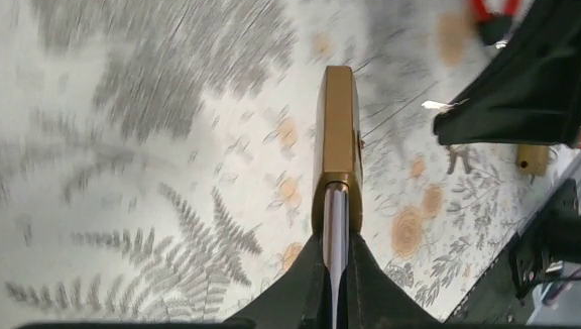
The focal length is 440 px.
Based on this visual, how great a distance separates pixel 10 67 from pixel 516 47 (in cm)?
25.5

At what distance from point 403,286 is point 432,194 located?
0.267 ft

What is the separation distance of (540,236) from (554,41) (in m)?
0.340

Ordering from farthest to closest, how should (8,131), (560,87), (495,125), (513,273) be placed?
(513,273)
(495,125)
(560,87)
(8,131)

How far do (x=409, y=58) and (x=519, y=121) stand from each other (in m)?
0.105

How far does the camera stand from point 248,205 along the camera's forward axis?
0.248 metres

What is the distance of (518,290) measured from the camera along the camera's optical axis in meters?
0.467

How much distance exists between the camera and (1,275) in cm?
18.0

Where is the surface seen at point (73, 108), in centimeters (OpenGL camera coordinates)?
(-9.0, 2.3, -19.3)

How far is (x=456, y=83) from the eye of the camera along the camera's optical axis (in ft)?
1.235

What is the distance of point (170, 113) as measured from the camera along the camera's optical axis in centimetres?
21.9

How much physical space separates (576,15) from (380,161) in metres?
0.153

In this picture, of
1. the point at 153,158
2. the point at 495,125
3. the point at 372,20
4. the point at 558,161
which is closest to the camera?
the point at 153,158

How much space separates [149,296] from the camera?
0.705 feet

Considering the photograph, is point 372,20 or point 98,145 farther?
point 372,20

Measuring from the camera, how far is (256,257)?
0.252 m

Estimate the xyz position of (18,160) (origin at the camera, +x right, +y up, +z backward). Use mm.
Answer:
(-105, 1, -182)

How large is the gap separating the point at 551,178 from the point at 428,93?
0.297m

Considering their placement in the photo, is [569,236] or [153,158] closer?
[153,158]

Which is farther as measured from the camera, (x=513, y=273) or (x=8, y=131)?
(x=513, y=273)

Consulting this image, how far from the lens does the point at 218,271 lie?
23.7 centimetres

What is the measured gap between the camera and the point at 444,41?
361 millimetres

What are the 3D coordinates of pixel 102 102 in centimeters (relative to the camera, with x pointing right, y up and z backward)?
(-8.1, 2.7, -20.0)
